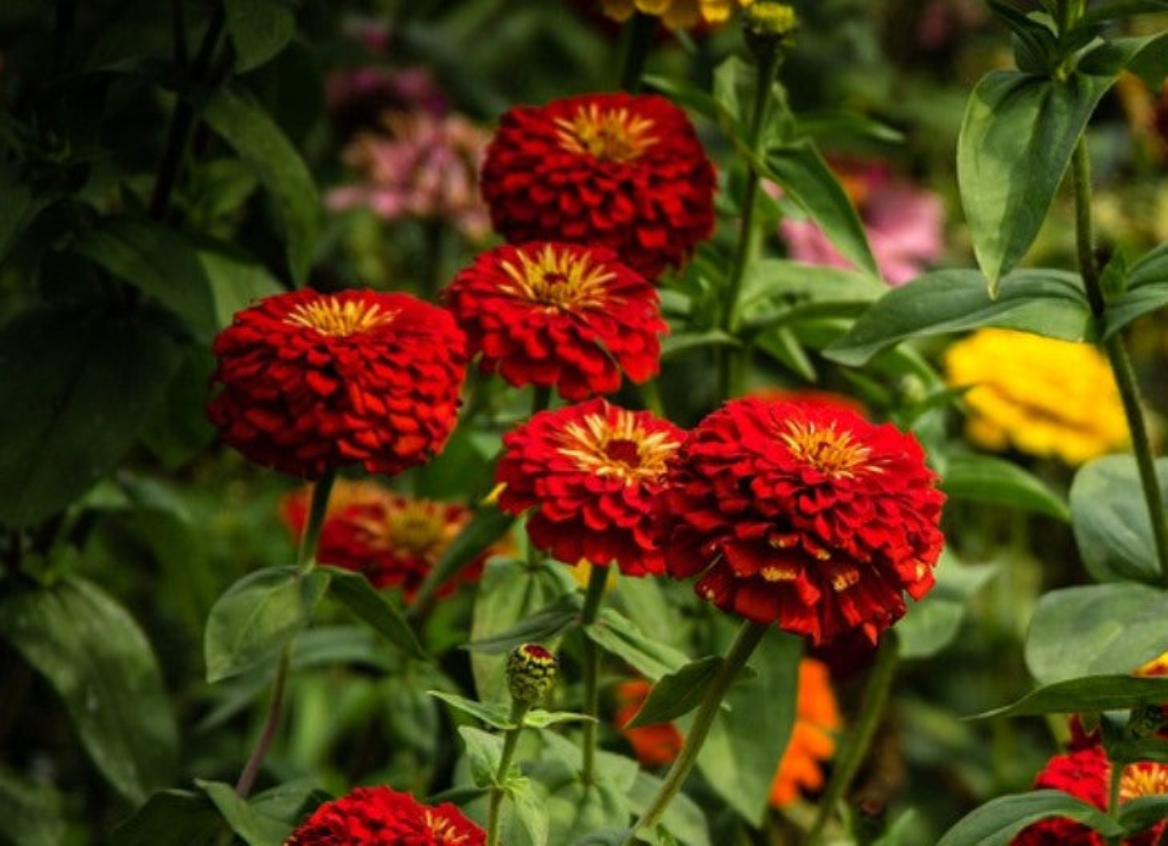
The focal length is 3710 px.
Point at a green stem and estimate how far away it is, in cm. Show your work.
Position in the image: (747, 228)
Opposite edges: (724, 398), (776, 52)
Size in pixels = sqrt((776 - 724)**2 + (398 - 52)**2) = 350 px
Real size ~ 9.5 cm
Depth = focal length * real size / size in pixels = 3710 * 9.5 / 350 = 100.7 cm
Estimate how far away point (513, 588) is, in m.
0.943
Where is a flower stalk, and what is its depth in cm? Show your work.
Position in the image: (700, 725)
Opposite edges: (633, 845), (757, 624)
Size in pixels = sqrt((757 - 633)**2 + (845 - 624)**2) = 253 px
Real size ~ 5.6 cm
Depth = focal length * real size / size in pixels = 3710 * 5.6 / 253 = 82.1 cm
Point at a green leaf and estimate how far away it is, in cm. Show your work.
Position in the image: (968, 311)
Opposite edges: (824, 353), (1083, 295)
Size in pixels = sqrt((1083 - 824)**2 + (353 - 295)**2) = 265 px
Real size ~ 6.7 cm
Depth = focal length * real size / size in pixels = 3710 * 6.7 / 265 = 93.8 cm
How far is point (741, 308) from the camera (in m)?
1.019
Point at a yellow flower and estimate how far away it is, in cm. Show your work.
Position in the image: (1037, 394)
Opposite edges: (946, 358), (1127, 431)
Size in pixels = sqrt((1127 - 946)**2 + (431 - 358)**2) = 195 px
Real size ~ 7.0 cm
Depth = focal length * real size / size in pixels = 3710 * 7.0 / 195 = 133.2 cm
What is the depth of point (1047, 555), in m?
1.517
